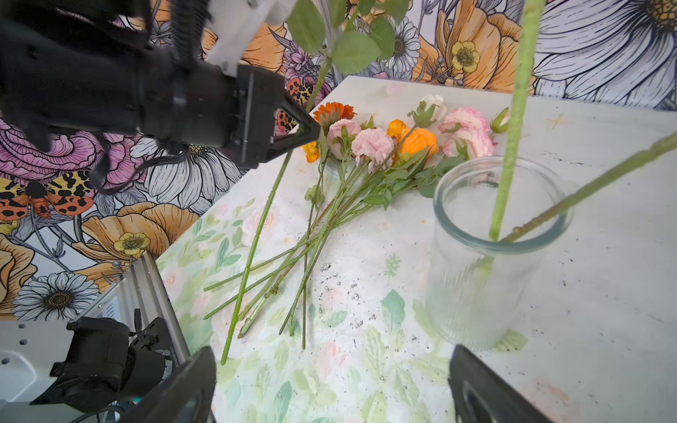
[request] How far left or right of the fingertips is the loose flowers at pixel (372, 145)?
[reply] 3.0 in to the right
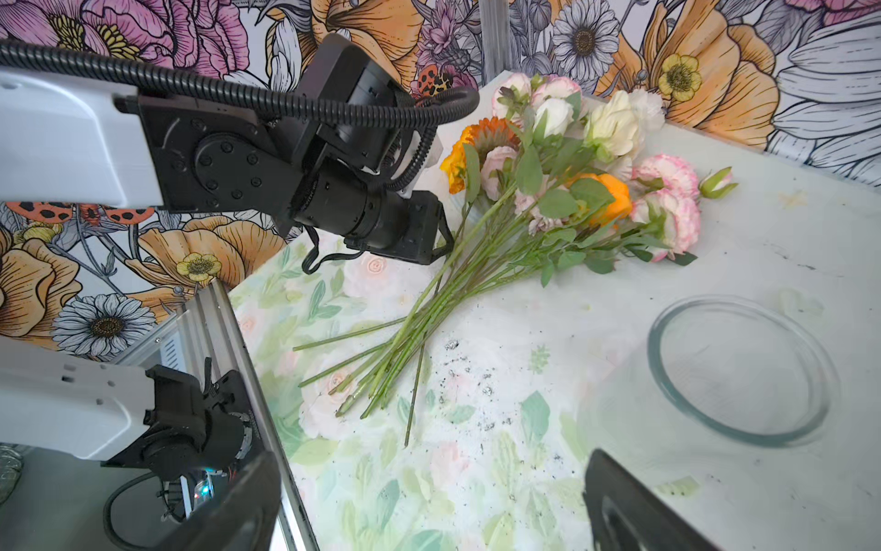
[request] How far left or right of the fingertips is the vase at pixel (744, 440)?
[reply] 5.1 in to the right
